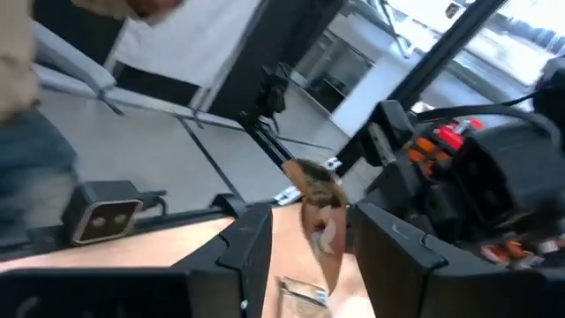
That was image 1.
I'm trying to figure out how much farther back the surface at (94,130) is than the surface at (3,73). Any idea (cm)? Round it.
By about 108 cm.
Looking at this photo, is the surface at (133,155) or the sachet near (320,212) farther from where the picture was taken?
My answer is the surface at (133,155).
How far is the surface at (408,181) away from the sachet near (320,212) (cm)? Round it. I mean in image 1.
About 7 cm.
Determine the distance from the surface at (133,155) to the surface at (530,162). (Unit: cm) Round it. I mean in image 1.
They're about 178 cm apart.
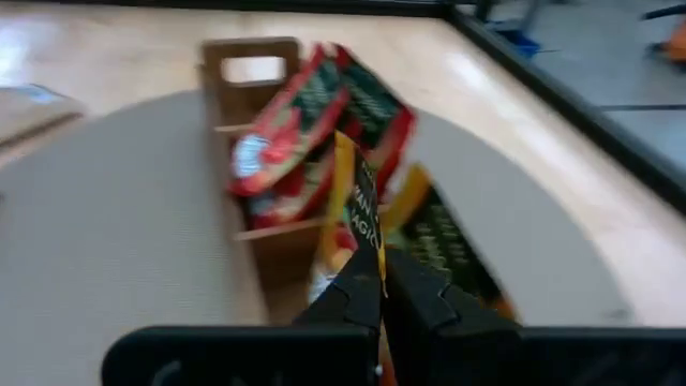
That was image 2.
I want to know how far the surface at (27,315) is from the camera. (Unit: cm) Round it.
16 cm from the camera.
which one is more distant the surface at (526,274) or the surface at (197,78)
The surface at (197,78) is the more distant one.
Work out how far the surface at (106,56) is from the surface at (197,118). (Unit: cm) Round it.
The distance is about 15 cm.
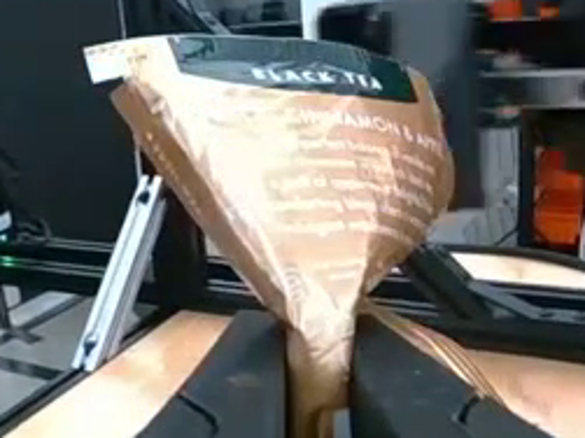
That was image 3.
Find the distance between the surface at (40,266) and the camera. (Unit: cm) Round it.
It's 64 cm away.
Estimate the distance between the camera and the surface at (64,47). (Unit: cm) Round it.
It's about 253 cm away.
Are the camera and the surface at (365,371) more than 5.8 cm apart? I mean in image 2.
No.
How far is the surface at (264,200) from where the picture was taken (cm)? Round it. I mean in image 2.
15 cm.
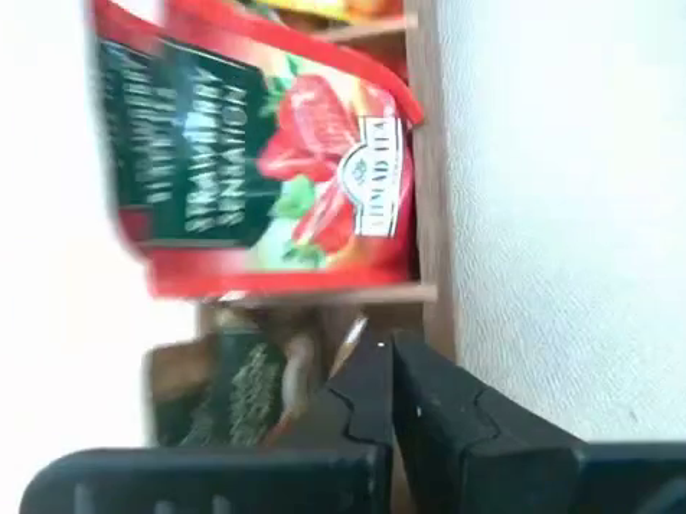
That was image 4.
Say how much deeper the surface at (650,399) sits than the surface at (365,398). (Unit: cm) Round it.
Depth difference is 8 cm.
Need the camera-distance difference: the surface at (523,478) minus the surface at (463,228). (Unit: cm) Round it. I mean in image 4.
Just about -12 cm.
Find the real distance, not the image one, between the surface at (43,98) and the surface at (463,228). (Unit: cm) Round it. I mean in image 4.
roughly 21 cm
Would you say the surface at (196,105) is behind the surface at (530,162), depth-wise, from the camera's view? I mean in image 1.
Yes.
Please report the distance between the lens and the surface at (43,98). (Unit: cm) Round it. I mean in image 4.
22 cm, roughly.
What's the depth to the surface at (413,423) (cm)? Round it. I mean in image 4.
It's about 8 cm away.
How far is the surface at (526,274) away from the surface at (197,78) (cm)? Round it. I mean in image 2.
Just about 32 cm.
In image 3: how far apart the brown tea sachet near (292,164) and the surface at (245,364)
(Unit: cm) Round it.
Close to 3 cm.
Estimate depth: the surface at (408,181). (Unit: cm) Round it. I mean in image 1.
It's roughly 19 cm from the lens.
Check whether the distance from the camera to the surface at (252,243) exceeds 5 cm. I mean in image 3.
Yes.
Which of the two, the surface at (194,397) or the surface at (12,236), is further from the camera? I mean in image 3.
The surface at (12,236) is the farther one.
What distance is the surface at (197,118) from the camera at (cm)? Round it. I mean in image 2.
Roughly 28 cm from the viewpoint.
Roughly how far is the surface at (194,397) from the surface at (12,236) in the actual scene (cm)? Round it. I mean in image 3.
That's roughly 66 cm.
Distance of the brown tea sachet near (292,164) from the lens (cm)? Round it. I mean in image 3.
Close to 10 cm.
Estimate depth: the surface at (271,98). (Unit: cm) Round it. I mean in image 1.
Somewhere near 66 cm.
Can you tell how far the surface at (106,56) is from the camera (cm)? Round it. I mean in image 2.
It's roughly 34 cm from the lens.
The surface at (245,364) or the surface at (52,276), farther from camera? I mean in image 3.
It would be the surface at (52,276).
